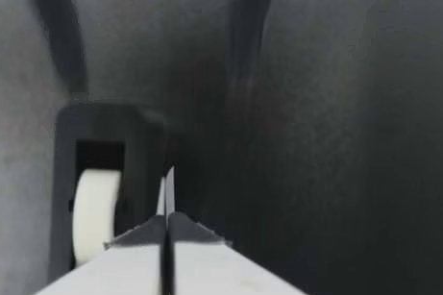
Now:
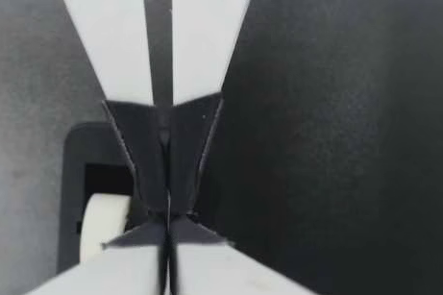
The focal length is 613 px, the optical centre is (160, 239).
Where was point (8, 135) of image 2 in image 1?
[0, 121]
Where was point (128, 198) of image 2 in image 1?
[119, 174]
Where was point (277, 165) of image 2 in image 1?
[267, 144]
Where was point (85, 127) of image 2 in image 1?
[76, 105]
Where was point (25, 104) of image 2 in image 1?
[17, 91]
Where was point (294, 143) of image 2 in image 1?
[284, 122]
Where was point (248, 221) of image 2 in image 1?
[240, 199]
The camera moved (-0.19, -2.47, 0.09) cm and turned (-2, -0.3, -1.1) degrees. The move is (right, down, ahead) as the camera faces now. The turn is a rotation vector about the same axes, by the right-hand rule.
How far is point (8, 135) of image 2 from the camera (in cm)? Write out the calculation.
Same point in image 1: (0, 121)
Lens distortion: small
Corrected for the turn = (0, 121) rotated by (2, 0.3, 1.1) degrees = (5, 96)
Shift in y = 96 - 135 = -39 px
Pixels from centre = 96 - 239 = -143 px
Depth = (focal length × move down - pixels from centre × move ahead) / shift = (613 × (-2.47) - (-143) × 0.09) / (-39) = (-1514.11 - (-12.87)) / (-39) = -1501.24 / (-39) = 38.5 cm
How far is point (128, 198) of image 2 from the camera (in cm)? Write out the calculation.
Same point in image 1: (119, 174)
Lens distortion: small
Corrected for the turn = (119, 174) rotated by (2, 0.3, 1.1) degrees = (124, 152)
Shift in y = 152 - 198 = -46 px
Pixels from centre = 152 - 239 = -87 px
Depth = (focal length × move down - pixels from centre × move ahead) / shift = (613 × (-2.47) - (-87) × 0.09) / (-46) = (-1514.11 - (-7.83)) / (-46) = -1506.28 / (-46) = 32.7 cm
